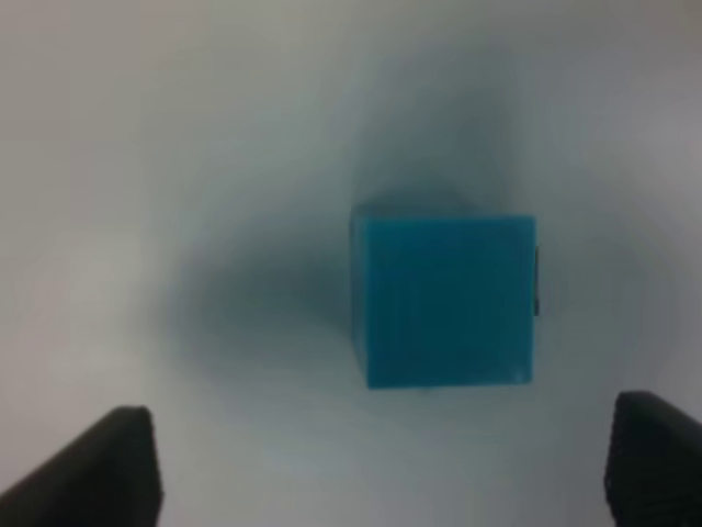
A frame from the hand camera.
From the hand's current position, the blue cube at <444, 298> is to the right.
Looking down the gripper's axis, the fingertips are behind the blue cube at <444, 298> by 4 centimeters.
